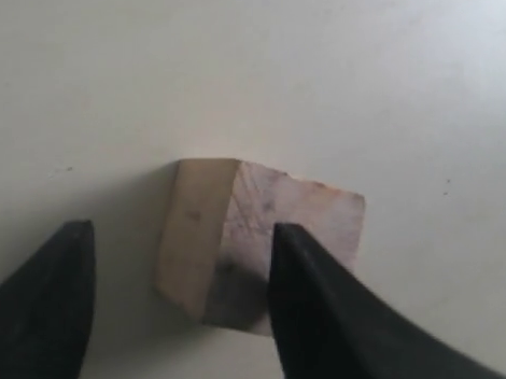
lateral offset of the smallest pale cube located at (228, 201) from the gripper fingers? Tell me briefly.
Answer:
Probably 0.9 cm right.
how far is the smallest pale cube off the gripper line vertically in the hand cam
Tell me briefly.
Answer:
Move 1.0 cm up.
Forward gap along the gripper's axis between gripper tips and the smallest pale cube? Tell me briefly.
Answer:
0.9 cm from the fingertips.
